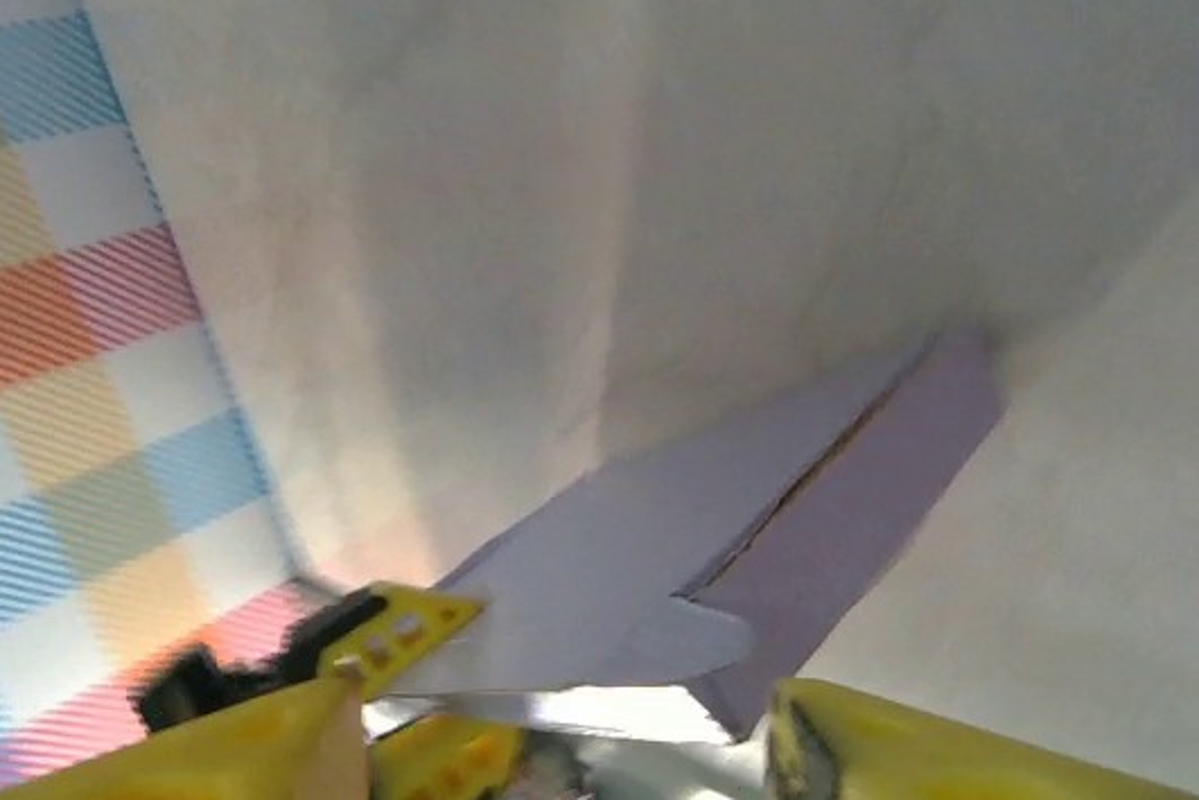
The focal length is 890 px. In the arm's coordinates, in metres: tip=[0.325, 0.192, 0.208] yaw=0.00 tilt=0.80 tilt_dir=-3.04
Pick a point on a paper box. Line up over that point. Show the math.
Paper box: at (741, 525)
Spot straight below the gripper: (1152, 236)
Offset right in the image: about -0.044 m
Offset up in the image: about -0.057 m
Image right, in the arm's axes = (cos(yaw), sin(yaw)) = (cos(0.00), sin(0.00)) = (1.000, 0.000)
Image up, in the arm's axes = (-sin(yaw), cos(yaw)) = (0.000, 1.000)
Move = offset right * image right + offset up * image up = -0.044 * (1.000, 0.000) + (-0.057) * (0.000, 1.000) = (-0.044, -0.057) m
New position = tip + move = (0.325, 0.192) + (-0.044, -0.057) = (0.281, 0.135) m
Length of the move = sqrt((-0.044)^2 + (-0.057)^2) = 0.072 m
Already lined up (within 0.02 m)? 0.072 >= 0.02, so no
